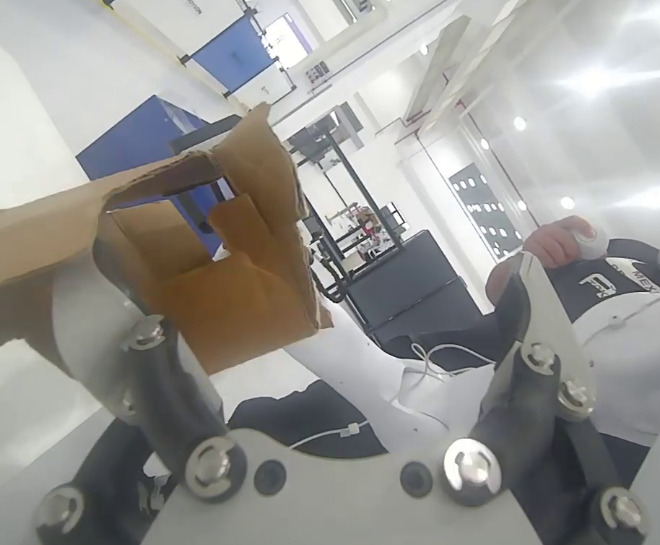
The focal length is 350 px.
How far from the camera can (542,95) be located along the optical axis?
17.593 ft

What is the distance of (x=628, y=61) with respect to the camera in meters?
3.901

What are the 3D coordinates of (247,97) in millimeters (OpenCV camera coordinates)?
(-1346, -2827, 5368)

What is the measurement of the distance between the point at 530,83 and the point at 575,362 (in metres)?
7.152

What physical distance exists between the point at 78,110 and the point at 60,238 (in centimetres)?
244.0

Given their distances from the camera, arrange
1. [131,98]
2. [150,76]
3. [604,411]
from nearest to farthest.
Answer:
[604,411] → [131,98] → [150,76]

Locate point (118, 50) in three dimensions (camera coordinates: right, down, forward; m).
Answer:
(-1.778, -1.841, 2.693)

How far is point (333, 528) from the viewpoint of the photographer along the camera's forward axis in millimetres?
55

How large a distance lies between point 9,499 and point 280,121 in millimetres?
6326

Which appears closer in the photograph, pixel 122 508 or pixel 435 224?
pixel 122 508

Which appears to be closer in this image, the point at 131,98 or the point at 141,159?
the point at 141,159

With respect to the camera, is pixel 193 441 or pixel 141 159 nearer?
pixel 193 441

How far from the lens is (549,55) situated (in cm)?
486.1

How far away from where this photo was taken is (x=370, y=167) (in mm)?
7446

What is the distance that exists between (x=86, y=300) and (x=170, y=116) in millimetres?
674

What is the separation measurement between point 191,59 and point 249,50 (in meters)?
0.775

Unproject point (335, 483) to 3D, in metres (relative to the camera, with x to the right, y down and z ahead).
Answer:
(0.001, 0.035, 0.060)

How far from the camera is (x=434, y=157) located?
24.483 ft

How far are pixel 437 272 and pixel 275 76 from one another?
3.940m

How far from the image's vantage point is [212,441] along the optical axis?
0.213ft

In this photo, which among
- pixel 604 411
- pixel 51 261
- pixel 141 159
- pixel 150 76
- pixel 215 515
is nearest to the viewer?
pixel 215 515

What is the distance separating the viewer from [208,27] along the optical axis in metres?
3.783

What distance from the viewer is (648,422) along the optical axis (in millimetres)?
291
